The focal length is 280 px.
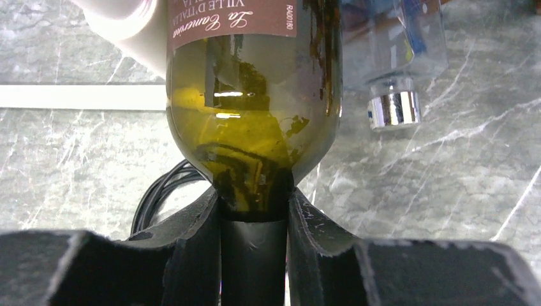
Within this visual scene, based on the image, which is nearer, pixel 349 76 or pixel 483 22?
pixel 349 76

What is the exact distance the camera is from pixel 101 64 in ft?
1.024

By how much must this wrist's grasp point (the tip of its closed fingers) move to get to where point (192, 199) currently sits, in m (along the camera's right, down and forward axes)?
(-0.074, 0.029, 0.137)

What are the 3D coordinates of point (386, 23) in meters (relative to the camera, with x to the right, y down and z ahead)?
(0.072, -0.081, 0.168)

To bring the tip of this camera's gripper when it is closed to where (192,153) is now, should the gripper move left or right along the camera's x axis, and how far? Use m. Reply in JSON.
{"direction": "left", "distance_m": 0.024}

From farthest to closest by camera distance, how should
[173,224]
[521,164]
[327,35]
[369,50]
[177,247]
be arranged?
[521,164] → [369,50] → [327,35] → [173,224] → [177,247]

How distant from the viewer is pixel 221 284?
0.117m

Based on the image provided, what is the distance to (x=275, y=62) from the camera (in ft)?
0.317

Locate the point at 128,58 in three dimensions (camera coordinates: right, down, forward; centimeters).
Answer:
(-15.9, -10.9, 30.8)

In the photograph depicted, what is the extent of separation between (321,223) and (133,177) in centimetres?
26.7

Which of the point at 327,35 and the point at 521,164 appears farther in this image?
the point at 521,164

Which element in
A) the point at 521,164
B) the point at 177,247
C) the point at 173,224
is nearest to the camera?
the point at 177,247

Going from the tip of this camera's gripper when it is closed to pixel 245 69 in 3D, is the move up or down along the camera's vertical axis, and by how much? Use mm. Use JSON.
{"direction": "up", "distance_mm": 47}

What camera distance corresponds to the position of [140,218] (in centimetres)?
28.7

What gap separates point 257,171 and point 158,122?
0.743 feet

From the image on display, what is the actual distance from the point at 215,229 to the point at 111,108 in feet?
0.806

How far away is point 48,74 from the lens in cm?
32.2

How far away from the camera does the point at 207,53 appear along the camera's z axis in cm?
9.7

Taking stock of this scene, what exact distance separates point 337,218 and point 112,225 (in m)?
0.239

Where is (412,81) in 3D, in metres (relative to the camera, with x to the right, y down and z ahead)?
(0.097, -0.050, 0.185)

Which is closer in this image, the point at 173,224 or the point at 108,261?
the point at 108,261

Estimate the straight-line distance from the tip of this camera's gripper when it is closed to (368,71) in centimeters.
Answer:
11.0

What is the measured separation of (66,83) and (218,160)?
12.41 inches

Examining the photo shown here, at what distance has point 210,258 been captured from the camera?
0.097m

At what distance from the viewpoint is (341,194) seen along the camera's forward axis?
0.264 metres

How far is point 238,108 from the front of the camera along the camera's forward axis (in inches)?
3.82

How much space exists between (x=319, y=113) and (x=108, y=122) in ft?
0.925
